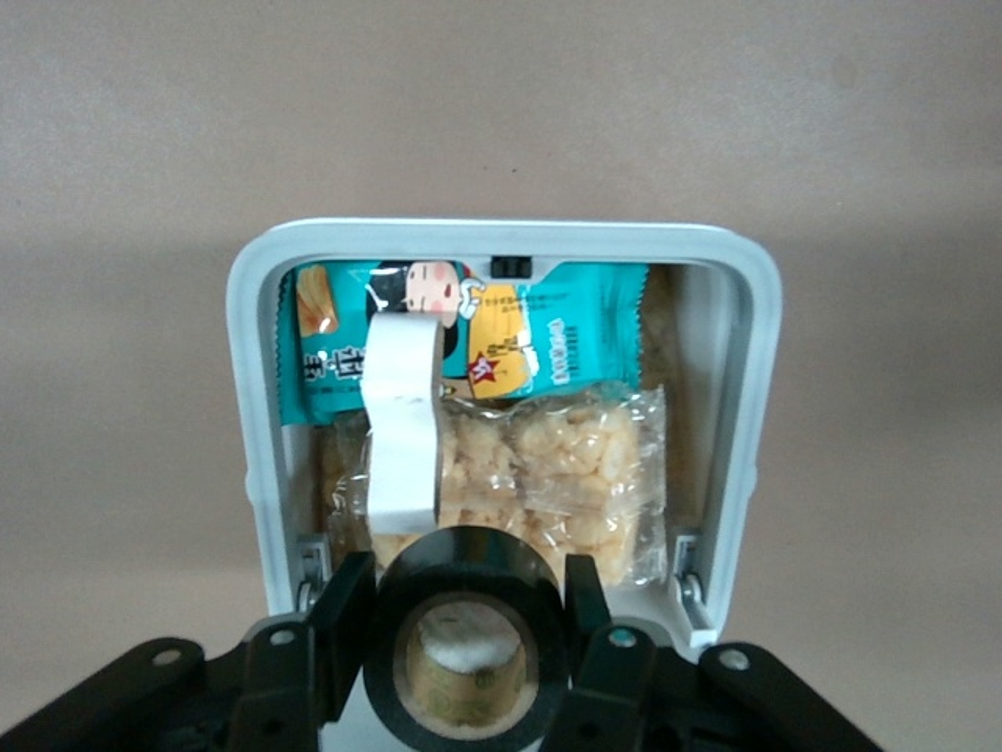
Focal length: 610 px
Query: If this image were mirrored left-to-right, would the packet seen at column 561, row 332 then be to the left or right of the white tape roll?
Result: left
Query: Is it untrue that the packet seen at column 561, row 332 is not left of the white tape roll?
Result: no
